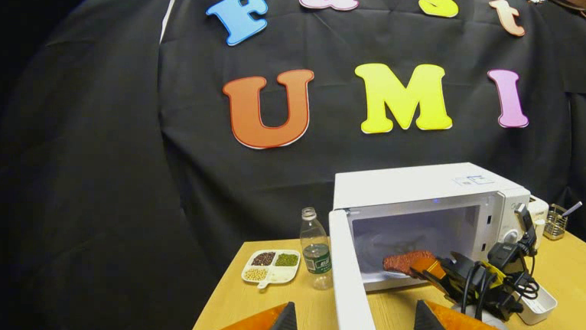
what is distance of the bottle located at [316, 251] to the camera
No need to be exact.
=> approx. 47 cm
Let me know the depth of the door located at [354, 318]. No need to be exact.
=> approx. 16 cm
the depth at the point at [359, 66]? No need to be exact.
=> approx. 79 cm
